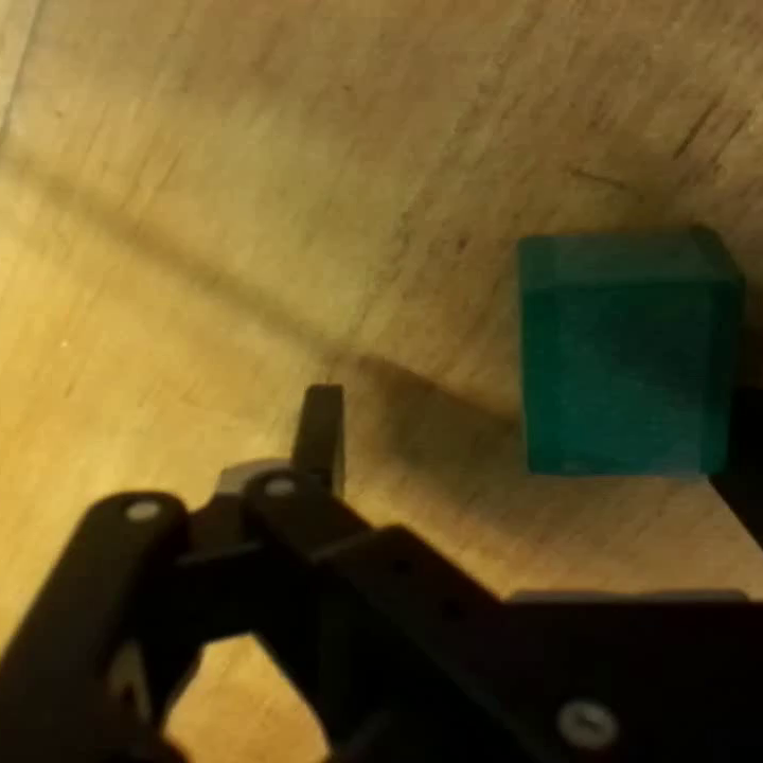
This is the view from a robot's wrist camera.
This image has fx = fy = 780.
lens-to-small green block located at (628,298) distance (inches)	6
